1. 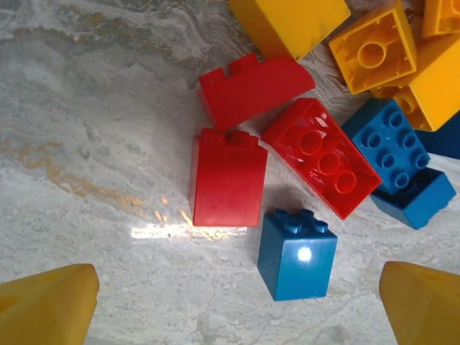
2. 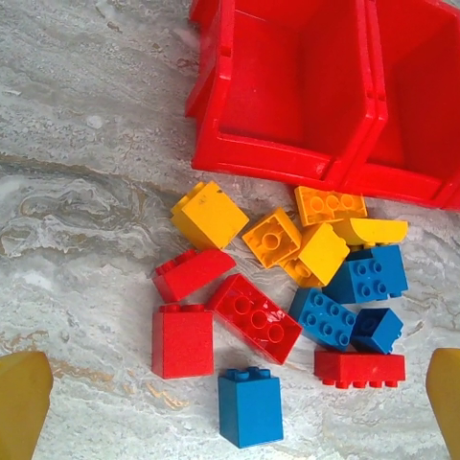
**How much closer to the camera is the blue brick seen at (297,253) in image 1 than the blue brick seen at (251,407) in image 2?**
8.8 centimetres

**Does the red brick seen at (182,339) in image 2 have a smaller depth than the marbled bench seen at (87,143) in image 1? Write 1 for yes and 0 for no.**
0

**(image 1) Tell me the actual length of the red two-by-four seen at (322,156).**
6.6 centimetres

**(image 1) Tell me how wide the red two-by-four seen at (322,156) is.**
3.1 centimetres

